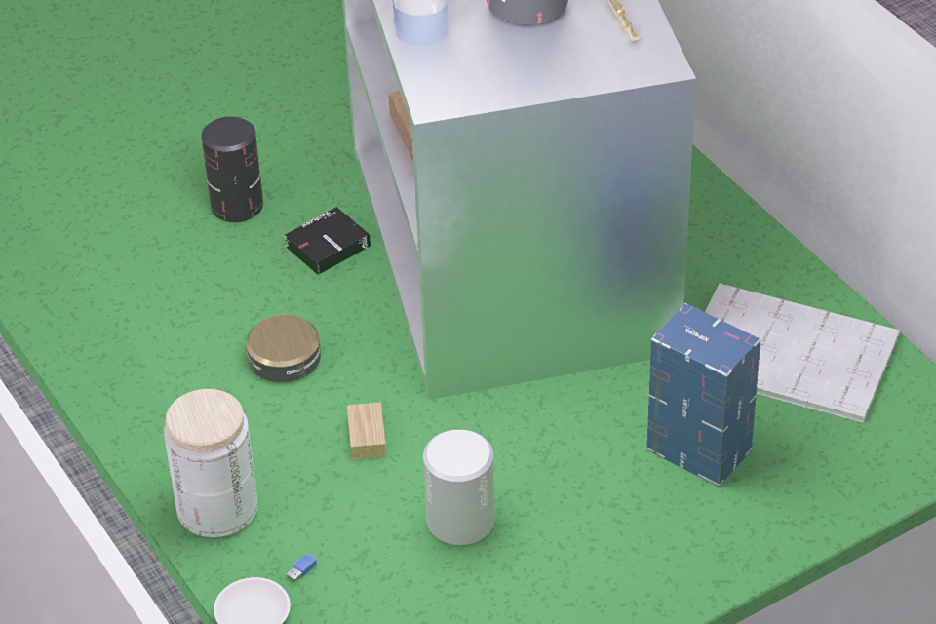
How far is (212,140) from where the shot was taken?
2868 mm

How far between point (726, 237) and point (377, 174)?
1.452 feet

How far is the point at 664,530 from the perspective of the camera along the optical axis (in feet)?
8.42

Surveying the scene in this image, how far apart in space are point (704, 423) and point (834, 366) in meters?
0.24

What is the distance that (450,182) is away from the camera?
250.0 cm

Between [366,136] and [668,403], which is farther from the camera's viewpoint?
[366,136]

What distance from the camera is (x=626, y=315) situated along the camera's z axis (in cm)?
269.5

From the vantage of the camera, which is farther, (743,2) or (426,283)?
(743,2)

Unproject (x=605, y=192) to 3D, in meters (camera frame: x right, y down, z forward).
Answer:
(0.148, -0.128, 2.559)

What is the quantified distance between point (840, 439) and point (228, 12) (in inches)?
43.47

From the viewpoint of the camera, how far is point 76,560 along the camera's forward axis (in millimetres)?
2385

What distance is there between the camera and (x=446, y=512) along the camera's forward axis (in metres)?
2.52

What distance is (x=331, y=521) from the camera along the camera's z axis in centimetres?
258.7

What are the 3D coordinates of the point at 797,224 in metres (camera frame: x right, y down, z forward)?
(0.413, -0.109, 2.984)

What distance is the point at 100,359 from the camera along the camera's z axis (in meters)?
2.78

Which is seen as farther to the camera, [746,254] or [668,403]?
[746,254]

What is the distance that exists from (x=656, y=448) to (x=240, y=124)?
66.6 centimetres

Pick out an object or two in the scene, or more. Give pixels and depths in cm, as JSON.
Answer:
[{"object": "jar", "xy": [211, 463], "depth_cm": 248.7}]
